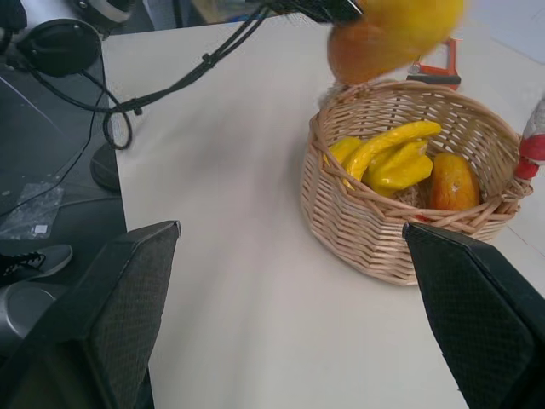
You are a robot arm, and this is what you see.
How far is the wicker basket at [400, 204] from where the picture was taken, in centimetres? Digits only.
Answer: 24.1
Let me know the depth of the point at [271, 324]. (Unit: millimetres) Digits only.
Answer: 288
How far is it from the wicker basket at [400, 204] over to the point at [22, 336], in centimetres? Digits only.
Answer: 40.3
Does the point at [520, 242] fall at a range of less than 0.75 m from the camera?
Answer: Yes
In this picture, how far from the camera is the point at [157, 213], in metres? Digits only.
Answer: 0.366
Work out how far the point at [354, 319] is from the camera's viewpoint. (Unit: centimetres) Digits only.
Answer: 28.9
